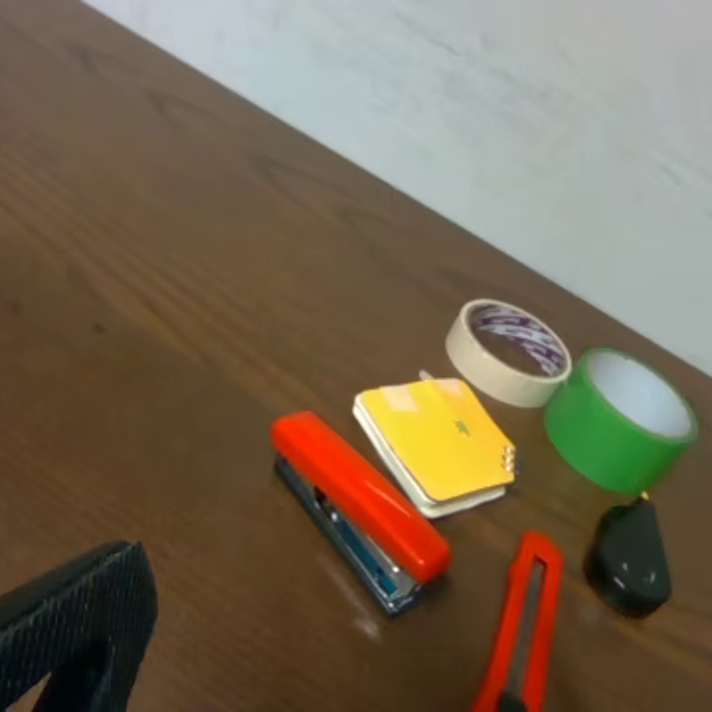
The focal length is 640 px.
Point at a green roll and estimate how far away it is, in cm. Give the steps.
Pixel: (620, 416)
Edges: (570, 374), (666, 469)
Apparent span = sqrt((666 - 570)^2 + (469 - 374)^2) = 135 px
Physical span ≈ 8.3 cm
Depth = focal length * physical span / apparent span = 640 * 8.3 / 135 = 39.3 cm
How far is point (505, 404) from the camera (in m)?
0.43
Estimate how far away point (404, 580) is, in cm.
27.3
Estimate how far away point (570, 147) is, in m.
0.57
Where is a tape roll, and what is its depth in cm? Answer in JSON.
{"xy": [491, 319], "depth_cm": 48.3}
